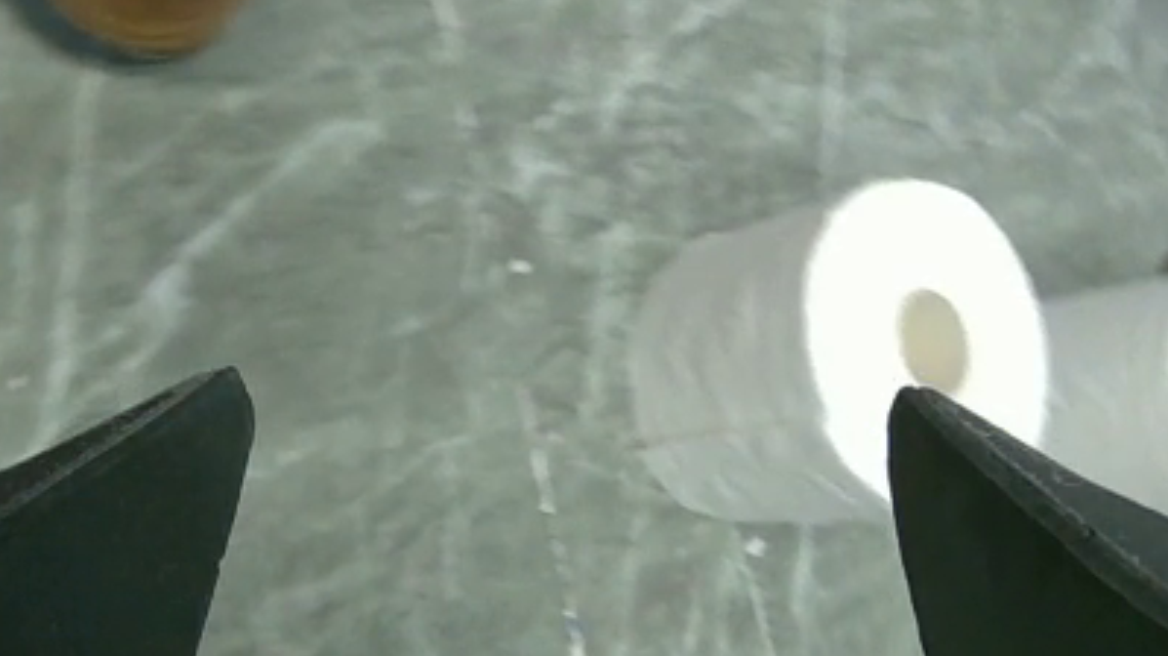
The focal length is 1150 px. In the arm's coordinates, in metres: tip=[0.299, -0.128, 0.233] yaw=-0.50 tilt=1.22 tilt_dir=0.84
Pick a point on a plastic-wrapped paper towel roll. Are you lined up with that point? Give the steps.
Plastic-wrapped paper towel roll: at (783, 329)
Where the gripper would land if lowered straight down: (177, 499)
Error right in the image ≈ 0.152 m
Error up in the image ≈ 0.055 m
Image right, in the arm's axes = (cos(yaw), sin(yaw)) = (cos(-0.50), sin(-0.50)) = (0.878, -0.479)
Image up, in the arm's axes = (-sin(yaw), cos(yaw)) = (0.479, 0.878)
Move = error right · image right + error up · image up = 0.152 · (0.878, -0.479) + 0.055 · (0.479, 0.878) = (0.160, -0.025) m
New position = tip + move = (0.299, -0.128) + (0.160, -0.025) = (0.459, -0.153) m
Distance to move = √(0.160² + (-0.025)²) = 0.162 m
Lined up (within 0.02 m)? 0.162 ≥ 0.02, so no
